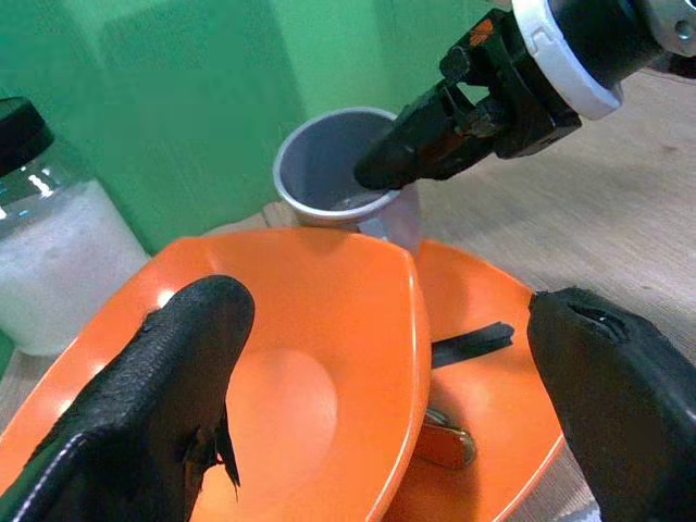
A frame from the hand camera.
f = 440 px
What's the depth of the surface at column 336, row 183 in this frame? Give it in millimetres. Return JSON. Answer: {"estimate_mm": 290}
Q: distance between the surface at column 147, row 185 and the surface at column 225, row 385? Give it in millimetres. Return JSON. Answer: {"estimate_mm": 328}
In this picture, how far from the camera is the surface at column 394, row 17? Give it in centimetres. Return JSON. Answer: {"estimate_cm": 36.8}
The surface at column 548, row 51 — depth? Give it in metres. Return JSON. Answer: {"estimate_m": 0.155}
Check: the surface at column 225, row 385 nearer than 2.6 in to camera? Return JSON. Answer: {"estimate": false}
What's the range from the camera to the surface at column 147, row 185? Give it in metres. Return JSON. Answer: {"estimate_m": 0.370}
